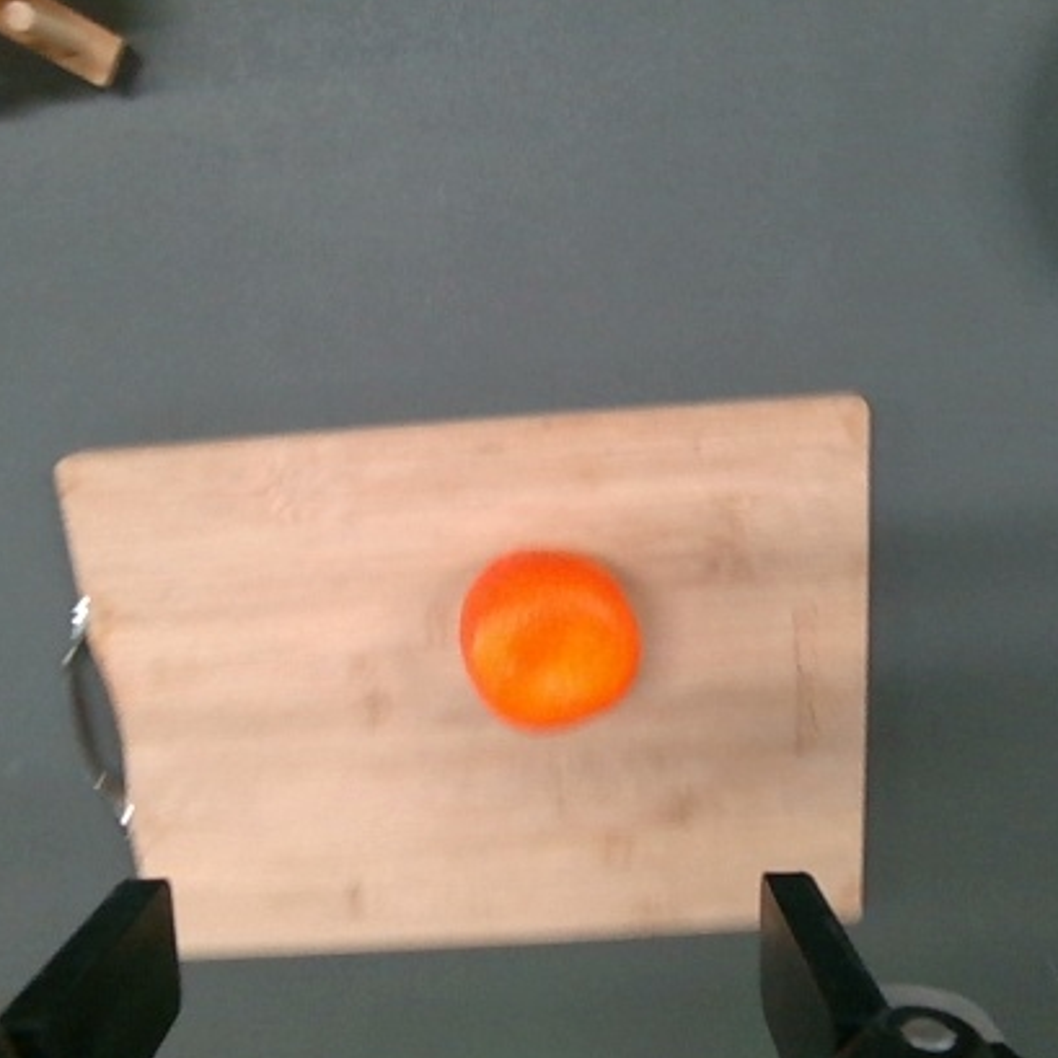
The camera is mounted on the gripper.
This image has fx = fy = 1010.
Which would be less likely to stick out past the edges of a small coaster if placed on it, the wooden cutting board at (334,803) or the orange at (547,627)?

the orange

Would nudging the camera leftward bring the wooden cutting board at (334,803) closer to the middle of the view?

yes

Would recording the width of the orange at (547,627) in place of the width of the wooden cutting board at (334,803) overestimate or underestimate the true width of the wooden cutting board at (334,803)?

underestimate

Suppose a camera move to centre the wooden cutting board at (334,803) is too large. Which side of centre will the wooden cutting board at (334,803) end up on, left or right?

right

